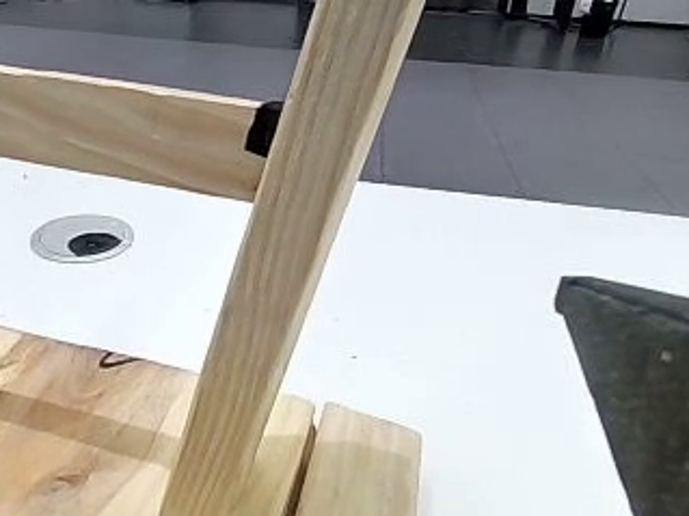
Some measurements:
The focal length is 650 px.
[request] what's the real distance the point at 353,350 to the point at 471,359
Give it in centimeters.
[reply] 5.4
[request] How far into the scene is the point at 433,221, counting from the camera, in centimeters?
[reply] 43.1
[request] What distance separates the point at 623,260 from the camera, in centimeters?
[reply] 41.2
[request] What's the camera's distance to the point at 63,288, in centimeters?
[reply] 31.7
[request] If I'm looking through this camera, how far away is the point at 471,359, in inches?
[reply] 12.2
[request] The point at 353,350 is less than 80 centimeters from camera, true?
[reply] Yes
